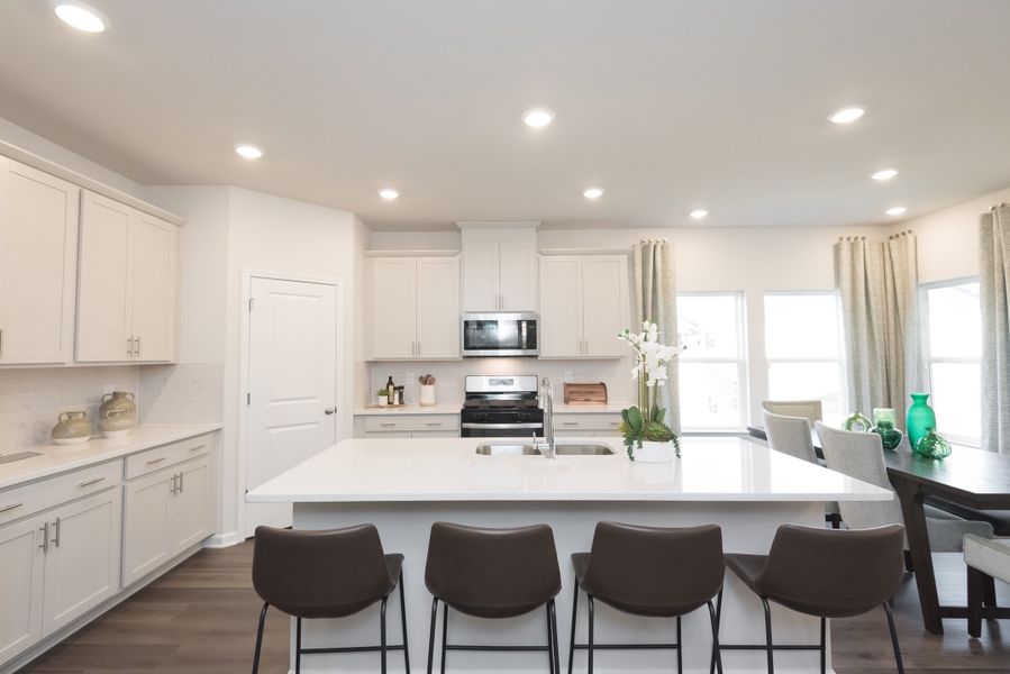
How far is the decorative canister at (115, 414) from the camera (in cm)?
301.8
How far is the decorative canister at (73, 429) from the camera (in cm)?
276.4
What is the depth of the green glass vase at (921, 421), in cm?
293.6
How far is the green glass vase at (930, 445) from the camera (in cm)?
280.1
